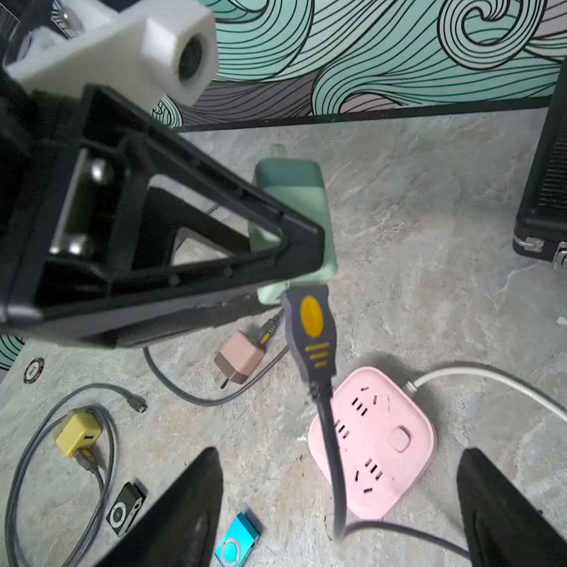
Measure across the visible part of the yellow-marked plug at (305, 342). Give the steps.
Physical span ~ 2.0 cm
Edges: (288, 346), (336, 337)
Span in pixels = sqrt((336 - 288)**2 + (346 - 337)**2) = 49 px
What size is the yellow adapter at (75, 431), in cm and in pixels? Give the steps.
Physical span ~ 5.1 cm
Edges: (64, 417), (88, 449)
Span in pixels = sqrt((88 - 64)**2 + (449 - 417)**2) = 40 px
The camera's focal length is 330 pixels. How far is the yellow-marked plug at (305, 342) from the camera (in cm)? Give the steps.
Distance = focal length * physical span / span in pixels = 330 * 2.0 / 49 = 13.5 cm
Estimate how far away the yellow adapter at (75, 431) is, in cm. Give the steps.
Distance = focal length * physical span / span in pixels = 330 * 5.1 / 40 = 42.1 cm
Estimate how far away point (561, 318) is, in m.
0.311
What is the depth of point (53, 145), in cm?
9.2
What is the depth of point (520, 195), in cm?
37.6
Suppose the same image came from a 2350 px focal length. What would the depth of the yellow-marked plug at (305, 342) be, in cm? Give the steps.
Distance = focal length * physical span / span in pixels = 2350 * 2.0 / 49 = 95.9 cm
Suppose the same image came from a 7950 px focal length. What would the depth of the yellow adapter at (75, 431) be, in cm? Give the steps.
Distance = focal length * physical span / span in pixels = 7950 * 5.1 / 40 = 1013.6 cm
